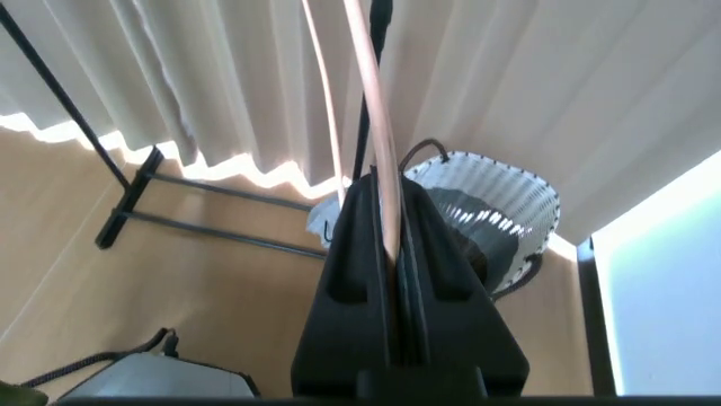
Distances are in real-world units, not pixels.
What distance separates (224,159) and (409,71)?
0.770 m

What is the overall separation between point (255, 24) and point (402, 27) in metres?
0.348

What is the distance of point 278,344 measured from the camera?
1.051 meters

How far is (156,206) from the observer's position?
123.0cm

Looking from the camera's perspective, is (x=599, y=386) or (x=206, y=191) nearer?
(x=599, y=386)

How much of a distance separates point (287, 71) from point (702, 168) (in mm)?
1068

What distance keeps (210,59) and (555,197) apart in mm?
928

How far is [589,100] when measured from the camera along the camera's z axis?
812 mm

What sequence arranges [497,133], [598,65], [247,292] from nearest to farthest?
[598,65], [497,133], [247,292]

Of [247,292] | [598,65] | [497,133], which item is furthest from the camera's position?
[247,292]

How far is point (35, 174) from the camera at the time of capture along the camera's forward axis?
125.4cm

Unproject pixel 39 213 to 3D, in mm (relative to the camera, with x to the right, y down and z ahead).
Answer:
(-1051, 36, 1184)

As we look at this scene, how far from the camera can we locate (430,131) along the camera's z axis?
3.204ft

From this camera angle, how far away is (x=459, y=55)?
30.50 inches

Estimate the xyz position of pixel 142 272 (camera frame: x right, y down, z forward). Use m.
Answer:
(-0.671, 0.214, 1.118)

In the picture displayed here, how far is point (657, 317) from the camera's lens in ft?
3.036

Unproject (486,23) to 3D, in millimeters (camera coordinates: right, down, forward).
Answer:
(241, -346, 705)

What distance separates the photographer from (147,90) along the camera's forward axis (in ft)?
3.714

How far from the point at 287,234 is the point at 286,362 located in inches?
15.71

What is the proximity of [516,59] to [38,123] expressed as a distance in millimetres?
1585

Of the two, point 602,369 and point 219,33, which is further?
point 602,369

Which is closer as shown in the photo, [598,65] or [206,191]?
[598,65]

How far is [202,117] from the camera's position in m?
1.121
